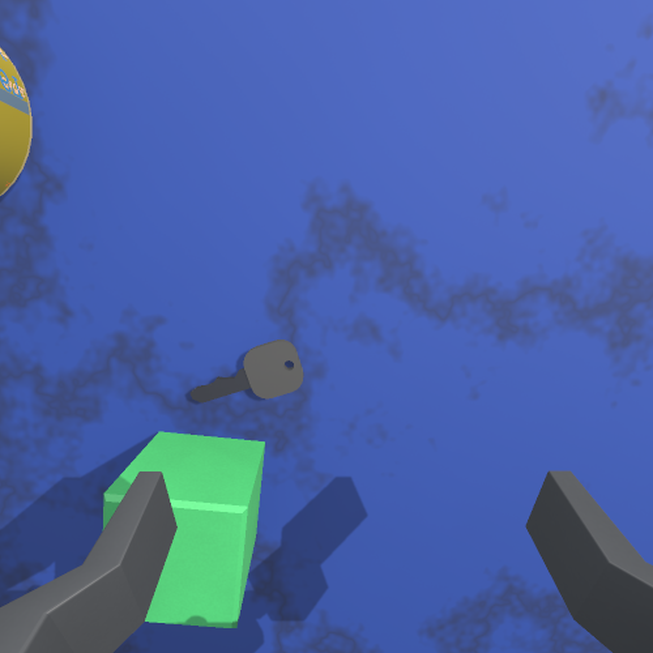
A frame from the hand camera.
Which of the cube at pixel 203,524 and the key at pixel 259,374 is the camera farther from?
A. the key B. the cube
A. the key

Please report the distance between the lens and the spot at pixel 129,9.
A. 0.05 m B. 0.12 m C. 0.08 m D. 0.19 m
B. 0.12 m

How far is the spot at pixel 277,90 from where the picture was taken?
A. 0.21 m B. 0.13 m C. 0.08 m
B. 0.13 m

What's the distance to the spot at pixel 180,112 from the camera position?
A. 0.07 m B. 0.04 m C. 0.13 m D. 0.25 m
C. 0.13 m

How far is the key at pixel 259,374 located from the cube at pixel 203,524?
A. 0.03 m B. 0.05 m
B. 0.05 m

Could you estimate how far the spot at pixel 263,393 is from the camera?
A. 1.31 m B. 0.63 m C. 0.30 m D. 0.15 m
D. 0.15 m

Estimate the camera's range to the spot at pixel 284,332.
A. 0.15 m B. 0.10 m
A. 0.15 m

